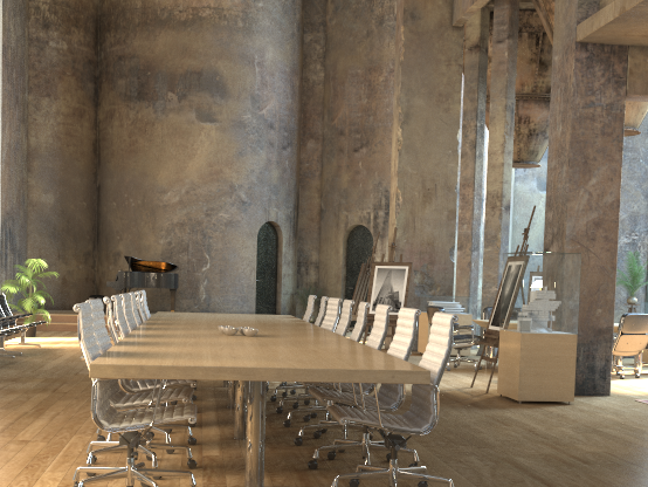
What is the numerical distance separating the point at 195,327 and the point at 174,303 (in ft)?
48.3

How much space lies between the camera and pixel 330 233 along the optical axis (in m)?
26.0

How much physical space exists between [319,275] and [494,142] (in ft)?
31.4

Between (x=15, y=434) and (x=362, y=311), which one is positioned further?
(x=362, y=311)

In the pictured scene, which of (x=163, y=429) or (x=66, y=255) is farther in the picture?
(x=66, y=255)

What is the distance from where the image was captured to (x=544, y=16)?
16.5 m

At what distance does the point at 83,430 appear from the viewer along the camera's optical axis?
7663 mm

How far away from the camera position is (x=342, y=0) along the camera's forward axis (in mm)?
26120

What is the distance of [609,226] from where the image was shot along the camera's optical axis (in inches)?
451

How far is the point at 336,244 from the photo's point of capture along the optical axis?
2584cm

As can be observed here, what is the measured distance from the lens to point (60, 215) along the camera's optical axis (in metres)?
24.6

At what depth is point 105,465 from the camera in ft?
20.5

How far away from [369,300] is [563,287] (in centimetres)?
4291

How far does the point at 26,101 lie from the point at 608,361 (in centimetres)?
1657

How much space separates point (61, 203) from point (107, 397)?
19899 millimetres

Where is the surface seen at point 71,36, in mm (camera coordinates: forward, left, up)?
(24954, 5928, 4799)

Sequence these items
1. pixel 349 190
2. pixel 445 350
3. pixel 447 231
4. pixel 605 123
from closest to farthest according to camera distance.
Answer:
pixel 445 350 → pixel 605 123 → pixel 447 231 → pixel 349 190

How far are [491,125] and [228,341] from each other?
11809 millimetres

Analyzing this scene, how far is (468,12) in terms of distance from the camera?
57.5 ft

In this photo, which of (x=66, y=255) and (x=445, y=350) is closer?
(x=445, y=350)

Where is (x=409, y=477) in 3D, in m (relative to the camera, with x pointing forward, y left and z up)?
(5.45, -0.46, -1.26)

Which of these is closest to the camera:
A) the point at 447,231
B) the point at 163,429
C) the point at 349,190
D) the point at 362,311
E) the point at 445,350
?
the point at 445,350

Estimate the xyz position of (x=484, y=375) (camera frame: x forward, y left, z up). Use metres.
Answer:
(13.67, -2.16, -1.77)
